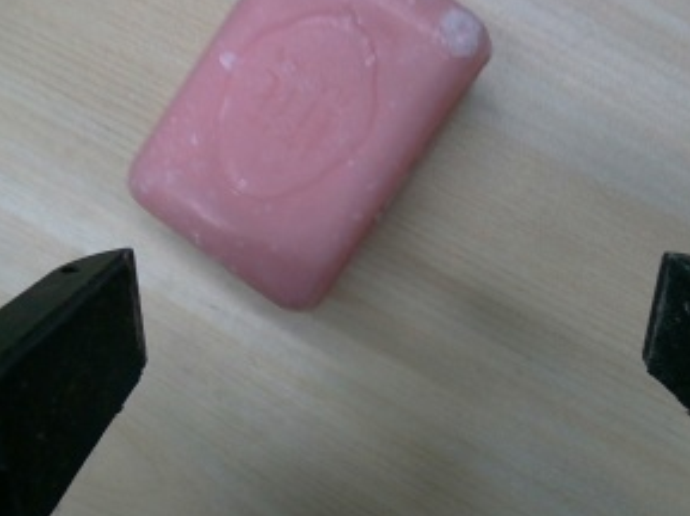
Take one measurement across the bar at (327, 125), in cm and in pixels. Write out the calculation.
Physical size ≈ 5.0 cm
Endpoints: (210, 44), (402, 178)
Size in the image = √((402 - 210)² + (178 - 44)²) = 234 px
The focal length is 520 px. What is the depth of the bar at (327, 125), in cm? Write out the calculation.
Depth = focal length · physical size / size in the image = 520 · 5.0 / 234 = 11.1 cm
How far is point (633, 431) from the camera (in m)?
0.133
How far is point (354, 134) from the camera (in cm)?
10.8
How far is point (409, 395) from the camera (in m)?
0.138
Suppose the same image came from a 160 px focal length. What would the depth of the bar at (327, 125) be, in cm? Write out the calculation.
Depth = focal length · physical size / size in the image = 160 · 5.0 / 234 = 3.4 cm
